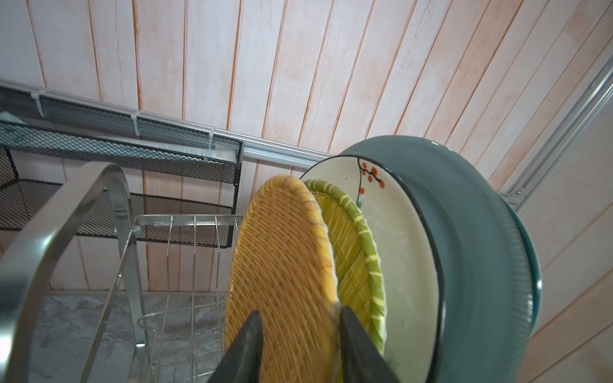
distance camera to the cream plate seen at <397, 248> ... 13.2 centimetres.
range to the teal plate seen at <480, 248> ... 12.4 centimetres.
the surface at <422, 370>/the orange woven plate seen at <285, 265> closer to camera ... The surface at <422, 370>.
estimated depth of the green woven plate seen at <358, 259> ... 13.0 centimetres.
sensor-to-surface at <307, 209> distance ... 13.9 centimetres.
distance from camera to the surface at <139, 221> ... 22.7 centimetres.
